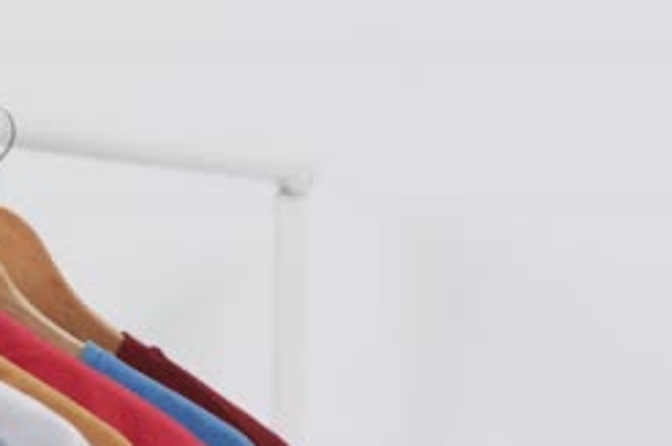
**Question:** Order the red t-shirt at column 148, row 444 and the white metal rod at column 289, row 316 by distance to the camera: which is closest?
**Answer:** red t-shirt

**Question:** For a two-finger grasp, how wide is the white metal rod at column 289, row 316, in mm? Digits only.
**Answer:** 25

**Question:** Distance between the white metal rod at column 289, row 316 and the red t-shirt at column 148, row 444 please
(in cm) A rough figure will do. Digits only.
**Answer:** 58

